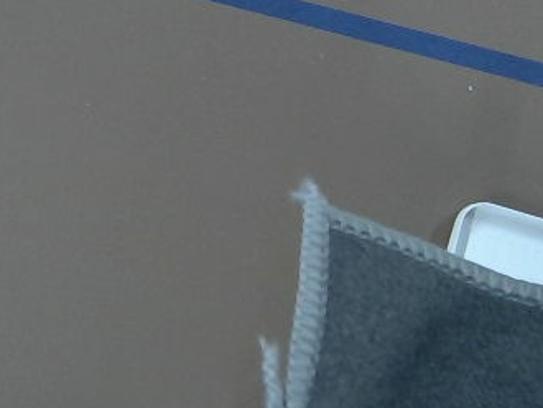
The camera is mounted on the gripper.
Q1. How far from the camera would you say the spot at 50,403 is? No need to be exact.
A1. 32 centimeters.

Q2. What is the depth value of the spot at 68,387? No need to be exact.
A2. 32 centimeters.

Q3. distance the spot at 50,403 and the spot at 198,51
No need to be exact.
A3. 16 centimeters.

Q4. The spot at 367,30 is how far from the camera? No need to be exact.
A4. 33 centimeters.

Q5. Estimate the true distance between the spot at 111,387 and the spot at 22,40. No need to be exact.
A5. 15 centimeters.

Q6. Given 10 centimeters, is the spot at 69,384 nearer the camera than that?
A6. No.

